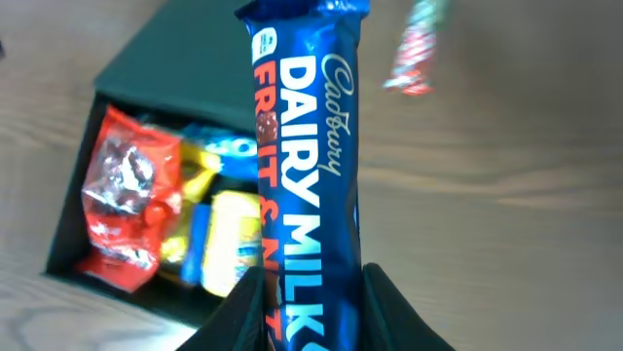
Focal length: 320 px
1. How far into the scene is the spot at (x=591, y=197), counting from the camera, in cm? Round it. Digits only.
29
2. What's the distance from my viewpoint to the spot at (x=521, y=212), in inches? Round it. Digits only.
12
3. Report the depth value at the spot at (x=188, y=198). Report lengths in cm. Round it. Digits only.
31
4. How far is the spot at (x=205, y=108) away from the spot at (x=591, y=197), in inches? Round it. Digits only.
14
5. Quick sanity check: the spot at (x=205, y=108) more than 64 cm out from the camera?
No
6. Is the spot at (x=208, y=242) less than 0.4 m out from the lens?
Yes
